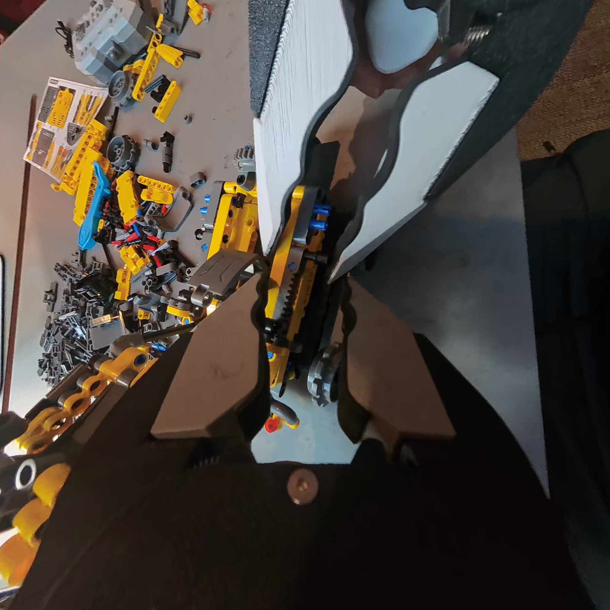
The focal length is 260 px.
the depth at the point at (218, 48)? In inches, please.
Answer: Approximately 9.9 in.
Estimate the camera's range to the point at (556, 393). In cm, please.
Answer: Approximately 21.7 cm.
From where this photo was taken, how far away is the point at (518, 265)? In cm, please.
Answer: Approximately 14.4 cm.
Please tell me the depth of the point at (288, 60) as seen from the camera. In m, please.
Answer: Approximately 0.088 m.
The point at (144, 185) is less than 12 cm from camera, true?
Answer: No.
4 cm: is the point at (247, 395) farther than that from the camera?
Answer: Yes.
